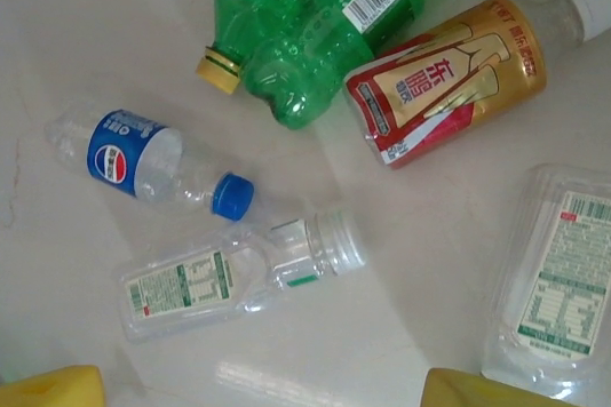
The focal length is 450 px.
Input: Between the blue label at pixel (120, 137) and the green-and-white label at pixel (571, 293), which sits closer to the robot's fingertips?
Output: the green-and-white label
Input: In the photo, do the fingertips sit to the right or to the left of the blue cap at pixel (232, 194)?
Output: right
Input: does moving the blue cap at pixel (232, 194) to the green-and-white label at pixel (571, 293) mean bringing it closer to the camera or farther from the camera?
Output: closer
